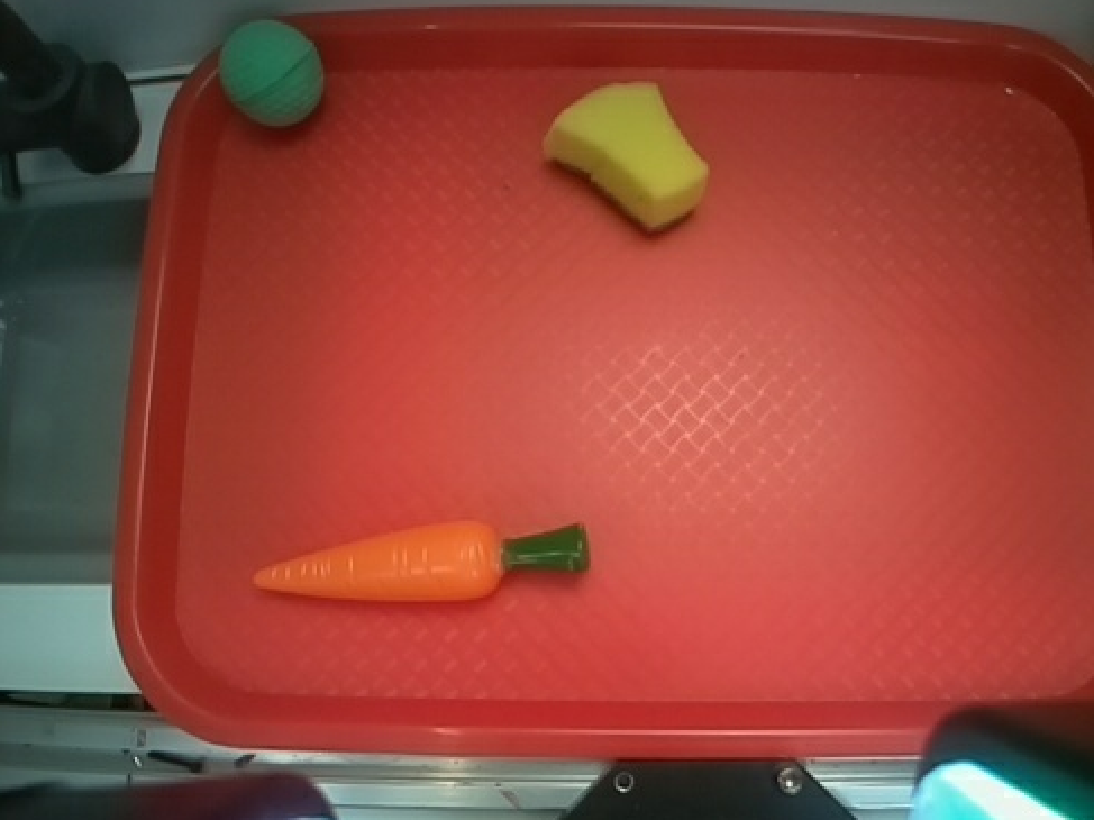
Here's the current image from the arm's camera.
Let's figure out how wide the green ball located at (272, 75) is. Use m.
0.043 metres
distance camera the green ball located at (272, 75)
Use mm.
272 millimetres
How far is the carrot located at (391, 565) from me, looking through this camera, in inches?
10.2 inches
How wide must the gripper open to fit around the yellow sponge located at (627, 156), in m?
0.039 metres
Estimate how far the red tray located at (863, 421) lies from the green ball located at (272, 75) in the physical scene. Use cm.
26.4 centimetres
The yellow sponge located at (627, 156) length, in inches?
2.4 inches
